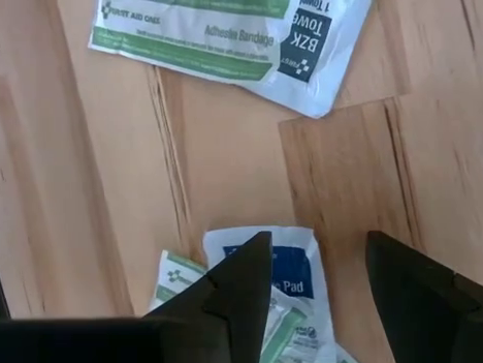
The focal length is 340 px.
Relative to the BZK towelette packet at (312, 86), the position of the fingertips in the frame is lower.
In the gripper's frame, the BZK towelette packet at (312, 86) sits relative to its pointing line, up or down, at 4.8 cm up.
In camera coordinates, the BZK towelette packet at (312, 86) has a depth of 10.4 cm.
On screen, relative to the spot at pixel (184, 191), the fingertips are lower.
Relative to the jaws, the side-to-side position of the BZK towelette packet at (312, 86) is 0.4 cm left.
